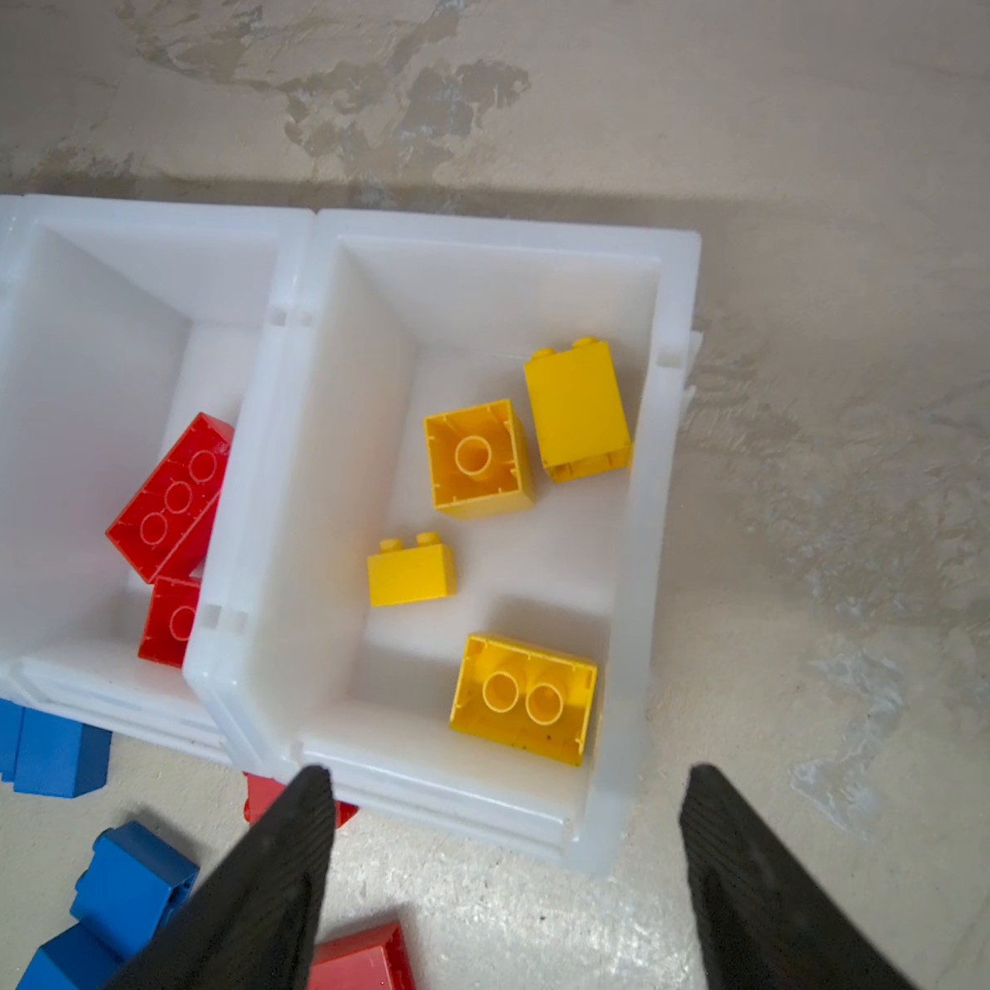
Operator: If the robot grabbed the small blue brick at column 134, row 884 when it meant to grab the yellow brick at column 575, row 397, did it err to the right or left?
Robot: left
Operator: To wedge a folded napkin into the gap between the yellow brick at column 575, row 397 and the small blue brick at column 134, row 884, which side of the small blue brick at column 134, row 884 should it go against, from the camera's view: left or right?
Robot: right
Operator: Viewed upside down, would the small blue brick at column 134, row 884 look higher in the photo than the yellow brick at column 575, row 397?
Robot: yes
